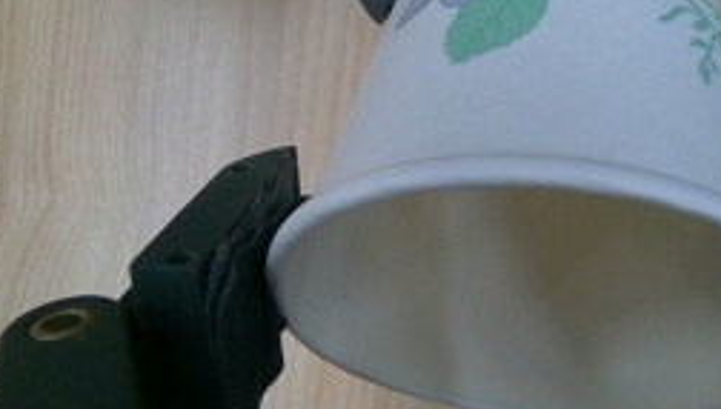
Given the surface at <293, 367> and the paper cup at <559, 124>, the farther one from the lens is the surface at <293, 367>.
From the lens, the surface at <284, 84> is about 0.22 metres away.
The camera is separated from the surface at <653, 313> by 0.09 metres.
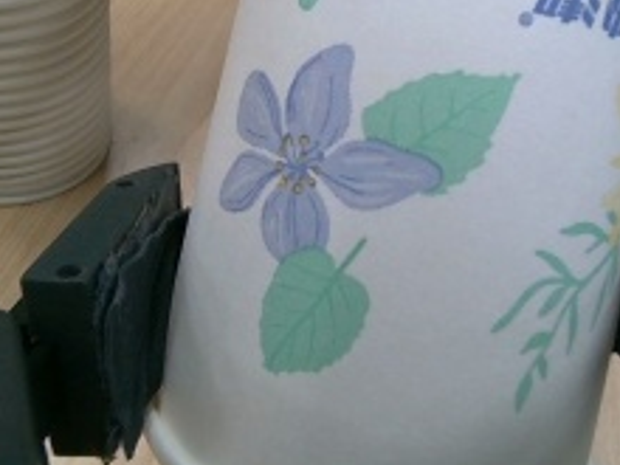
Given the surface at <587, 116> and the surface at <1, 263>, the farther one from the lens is the surface at <1, 263>.
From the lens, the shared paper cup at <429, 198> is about 0.06 metres away.
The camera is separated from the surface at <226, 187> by 0.07 metres.
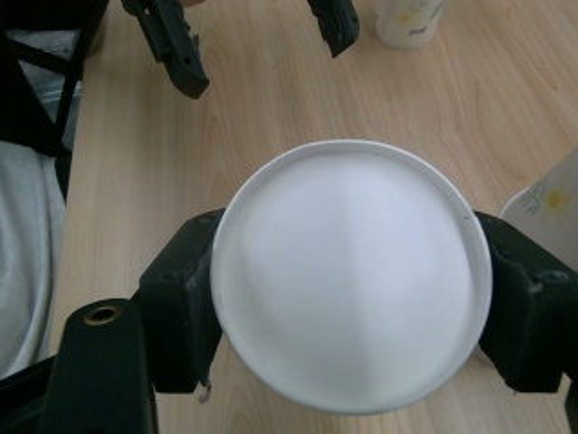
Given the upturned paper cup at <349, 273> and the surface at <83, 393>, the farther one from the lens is the upturned paper cup at <349, 273>.
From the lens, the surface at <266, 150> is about 0.32 metres away.
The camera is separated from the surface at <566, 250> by 0.12 metres.
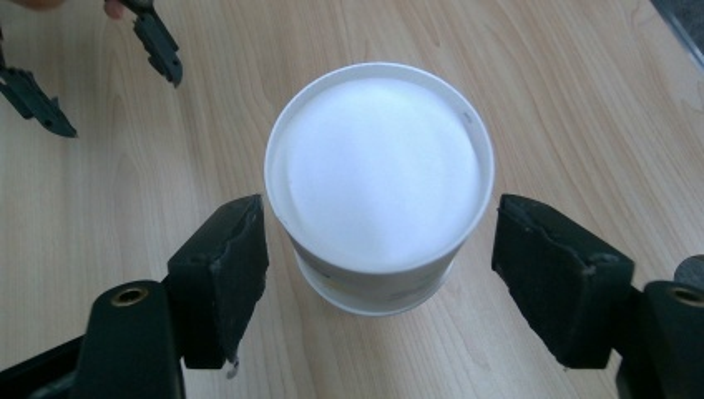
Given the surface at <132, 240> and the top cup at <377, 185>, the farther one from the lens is the surface at <132, 240>.
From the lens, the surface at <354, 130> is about 0.12 metres away.
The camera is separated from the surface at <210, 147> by 0.30 metres.
